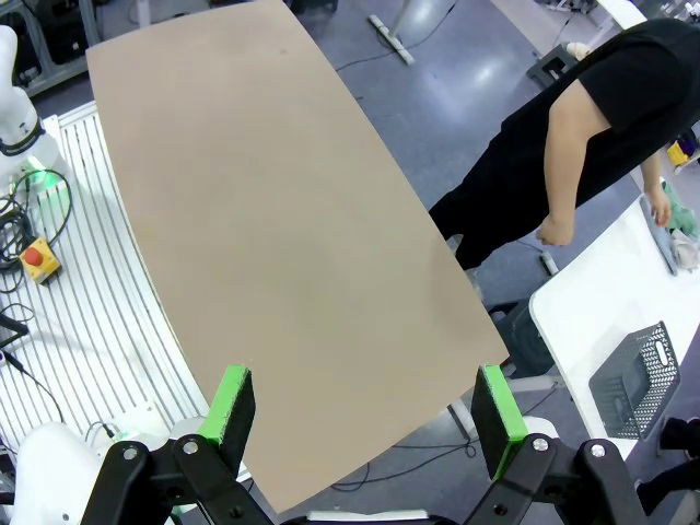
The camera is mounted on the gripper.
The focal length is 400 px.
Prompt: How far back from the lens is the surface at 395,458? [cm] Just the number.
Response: 160.9

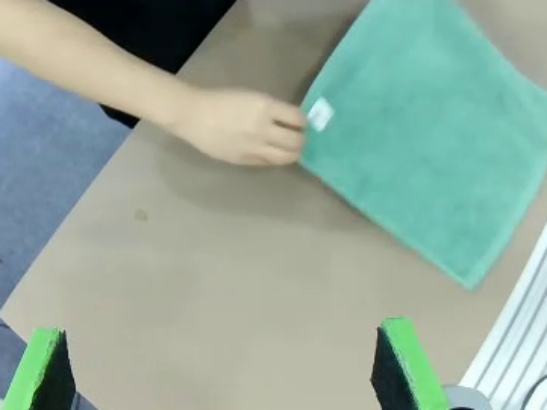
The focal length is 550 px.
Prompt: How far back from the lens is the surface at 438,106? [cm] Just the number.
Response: 73.1

